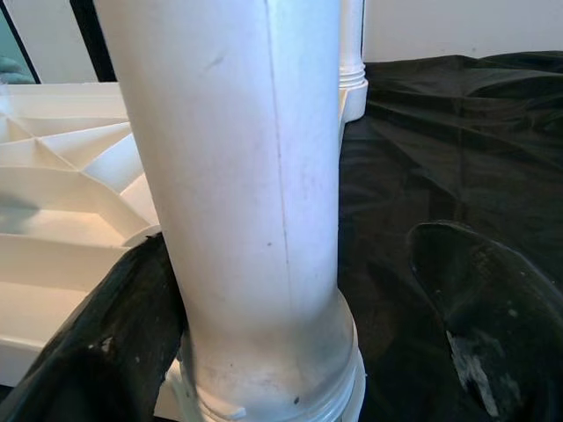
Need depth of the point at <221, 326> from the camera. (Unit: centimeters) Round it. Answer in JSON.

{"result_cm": 7}

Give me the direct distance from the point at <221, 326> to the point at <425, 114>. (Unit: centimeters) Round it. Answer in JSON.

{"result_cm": 37}

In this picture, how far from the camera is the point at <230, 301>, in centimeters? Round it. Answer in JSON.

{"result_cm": 7}

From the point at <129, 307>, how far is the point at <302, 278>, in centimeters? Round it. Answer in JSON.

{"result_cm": 3}

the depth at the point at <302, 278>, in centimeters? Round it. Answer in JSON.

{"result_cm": 7}

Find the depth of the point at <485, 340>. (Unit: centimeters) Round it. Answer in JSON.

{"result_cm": 7}

